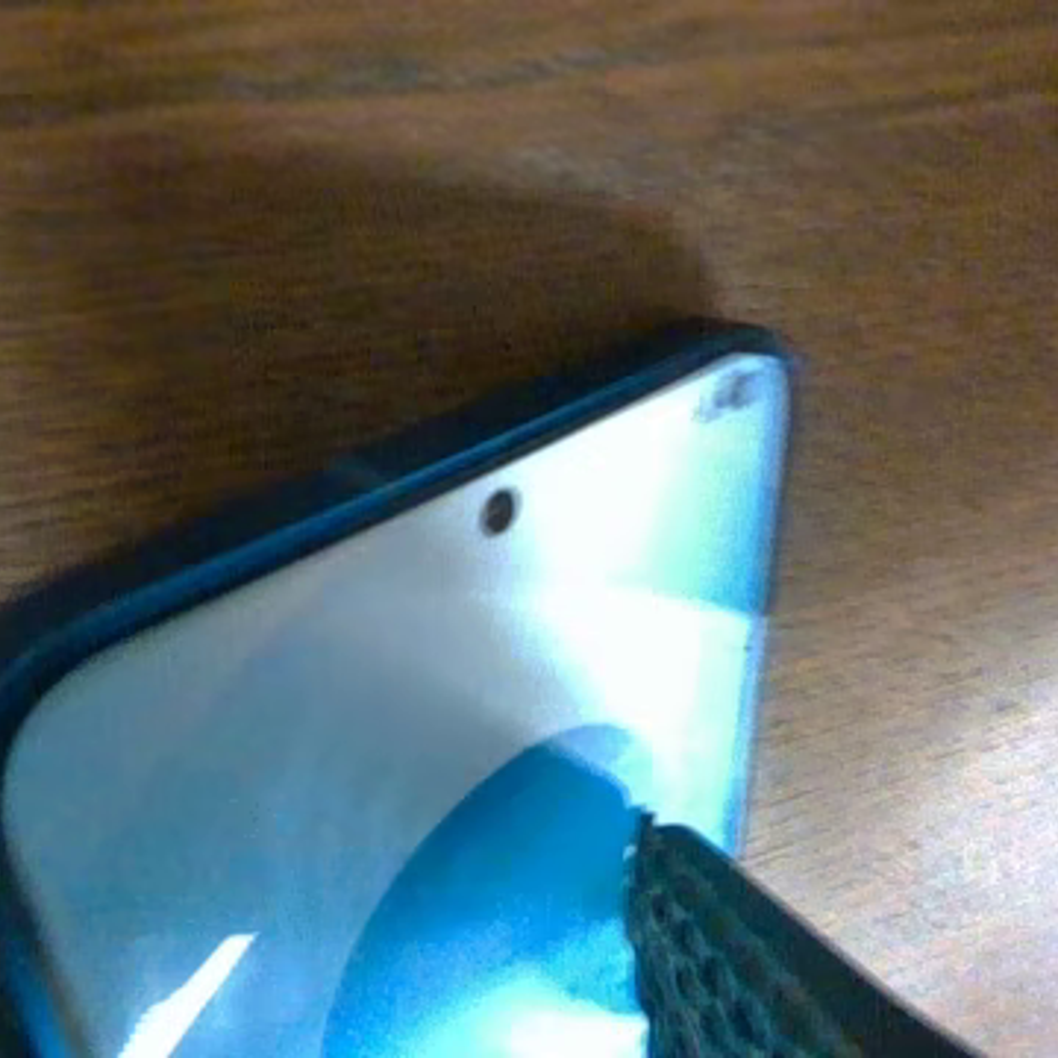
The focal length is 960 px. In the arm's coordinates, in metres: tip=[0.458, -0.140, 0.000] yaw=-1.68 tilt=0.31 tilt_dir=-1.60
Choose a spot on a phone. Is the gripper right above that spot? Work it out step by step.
Phone: pixel (315, 733)
Where the gripper would land: (409, 868)
Error right in the picture ≈ -0.011 m
Error up in the picture ≈ 0.023 m
Picture right, in the arm's axes = (cos(yaw), sin(yaw)) = (cos(-1.68), sin(-1.68)) = (-0.109, -0.994)
Picture up, in the arm's axes = (-sin(yaw), cos(yaw)) = (0.994, -0.109)
Move = error right · picture right + error up · picture up = -0.011 · (-0.109, -0.994) + 0.023 · (0.994, -0.109) = (0.024, 0.008) m
Goal = tip + move = (0.458, -0.140) + (0.024, 0.008) = (0.482, -0.132) m
Distance to move = √(0.024² + 0.008²) = 0.025 m
Lined up (within 0.02 m)? 0.025 ≥ 0.02, so no
